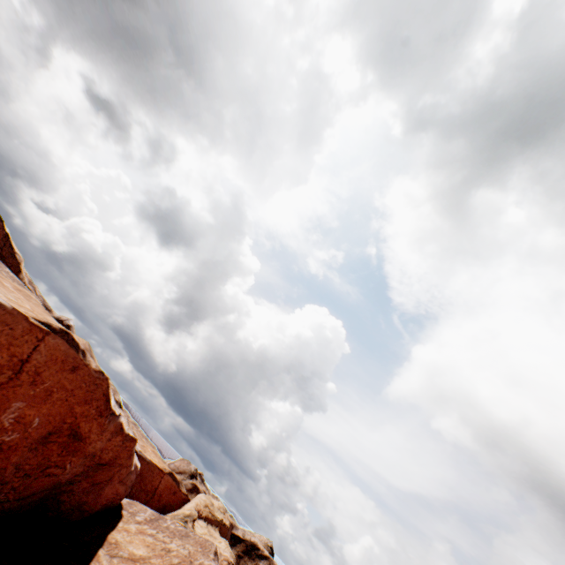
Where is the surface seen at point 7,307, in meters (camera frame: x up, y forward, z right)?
(-0.96, 10.73, -10.45)

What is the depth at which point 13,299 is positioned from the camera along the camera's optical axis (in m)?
12.8

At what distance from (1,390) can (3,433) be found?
7.93ft

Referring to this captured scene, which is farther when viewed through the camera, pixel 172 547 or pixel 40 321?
pixel 172 547

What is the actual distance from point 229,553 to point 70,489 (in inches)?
920

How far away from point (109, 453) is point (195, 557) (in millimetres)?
10252

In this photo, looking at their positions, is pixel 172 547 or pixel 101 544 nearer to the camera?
pixel 101 544

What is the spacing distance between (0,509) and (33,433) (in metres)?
6.43

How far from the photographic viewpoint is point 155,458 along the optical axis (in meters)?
37.8

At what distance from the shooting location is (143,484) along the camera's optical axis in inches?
1305

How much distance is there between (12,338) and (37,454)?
315 inches

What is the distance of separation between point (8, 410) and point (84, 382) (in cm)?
293

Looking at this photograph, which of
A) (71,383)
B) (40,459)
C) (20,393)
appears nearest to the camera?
(20,393)

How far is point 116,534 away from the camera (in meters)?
20.5

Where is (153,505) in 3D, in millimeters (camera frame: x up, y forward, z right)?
(-26803, 33969, -15551)

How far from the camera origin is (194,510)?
34156mm

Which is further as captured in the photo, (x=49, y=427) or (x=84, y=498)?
(x=84, y=498)

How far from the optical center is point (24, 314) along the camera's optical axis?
11320 mm

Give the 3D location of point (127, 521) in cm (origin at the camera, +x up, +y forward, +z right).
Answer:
(-1898, 2245, -1231)

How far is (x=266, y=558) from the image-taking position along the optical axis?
1628 inches

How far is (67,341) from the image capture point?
1325 centimetres

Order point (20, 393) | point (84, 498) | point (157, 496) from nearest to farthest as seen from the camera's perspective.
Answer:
point (20, 393) → point (84, 498) → point (157, 496)

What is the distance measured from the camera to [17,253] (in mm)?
47250
